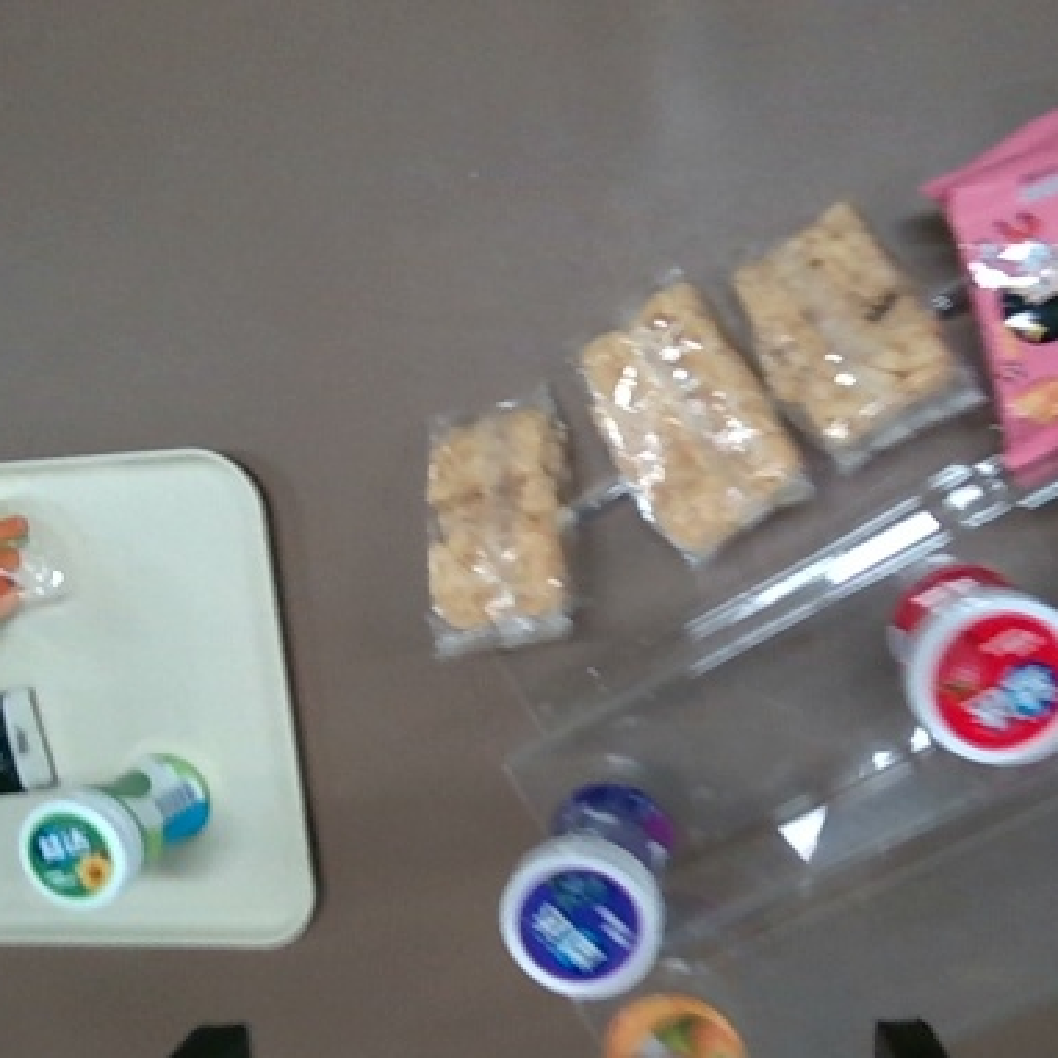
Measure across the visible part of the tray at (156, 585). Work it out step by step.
Actual size: about 27.7 cm
Opposite edges: (30, 461), (30, 945)
Size in pixels = 945 - 461 = 484 px
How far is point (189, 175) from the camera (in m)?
0.507
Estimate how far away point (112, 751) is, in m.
0.577
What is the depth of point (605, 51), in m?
0.469
